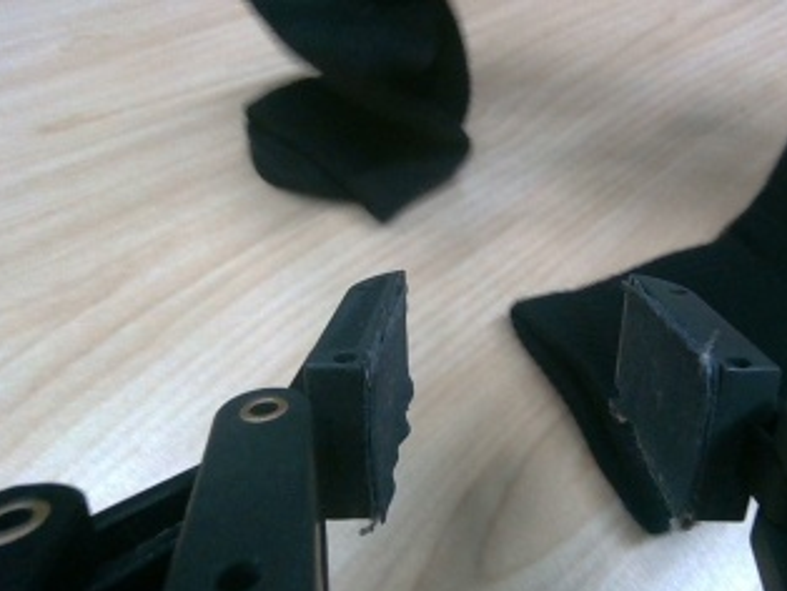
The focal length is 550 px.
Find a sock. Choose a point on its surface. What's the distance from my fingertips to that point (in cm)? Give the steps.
Where the fingertips would meet: at (512, 337), depth ~ 11.4 cm
Sock: at (357, 136), depth ~ 20.6 cm
Ahead = object depth - fingertip depth = 20.6 - 11.4 = 9.2 cm
Right of the fingertips ~ -5.1 cm
Down from the fingertips ~ -7.0 cm
Distance = sqrt(ahead**2 + right**2 + down**2) = sqrt(9.2**2 + (-5.1)**2 + (-7.0)**2) = 12.6 cm
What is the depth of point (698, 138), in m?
0.241
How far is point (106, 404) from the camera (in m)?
0.141
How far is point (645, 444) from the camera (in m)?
0.095
